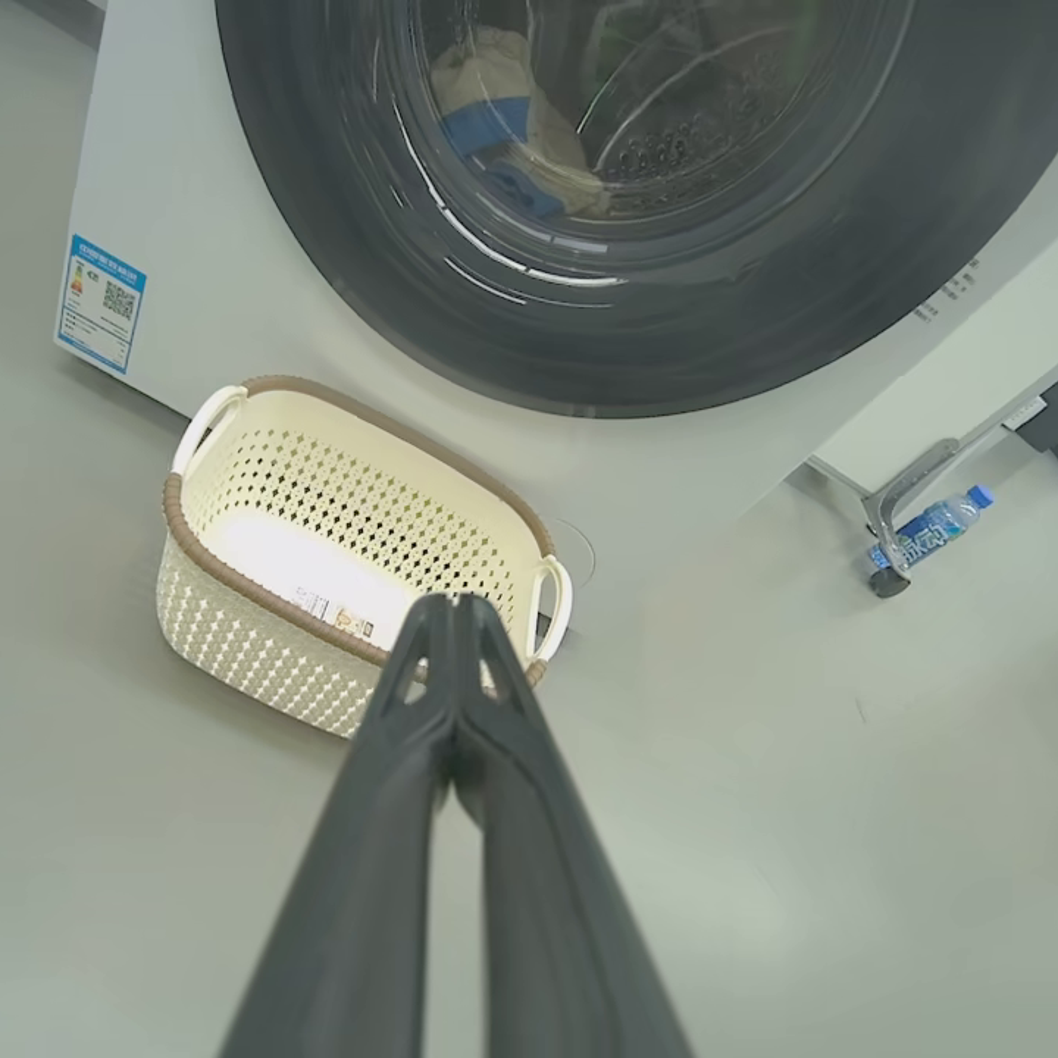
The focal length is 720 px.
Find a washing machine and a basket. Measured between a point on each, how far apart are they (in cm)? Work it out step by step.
Washing machine: pixel (604, 225), depth ≈ 54.9 cm
Basket: pixel (337, 519), depth ≈ 68.0 cm
Gap across the image ≈ 31.6 cm
Depth gap = 68.0 − 54.9 = 13.1 cm
Distance = √(gap across the image² + depth gap²) = √(31.6² + 13.1²) = 34.2 cm
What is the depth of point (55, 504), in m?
0.588
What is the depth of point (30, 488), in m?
0.584
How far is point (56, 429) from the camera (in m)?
0.635
